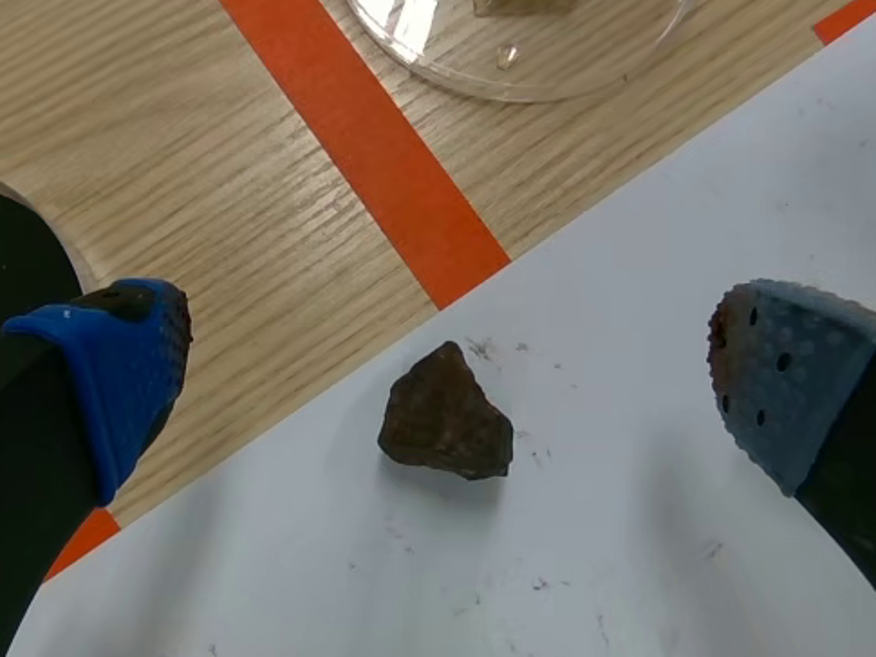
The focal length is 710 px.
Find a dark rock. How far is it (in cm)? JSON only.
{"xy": [447, 416], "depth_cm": 13.4}
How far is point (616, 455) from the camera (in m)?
0.151
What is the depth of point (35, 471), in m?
0.082
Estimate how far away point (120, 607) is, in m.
0.142
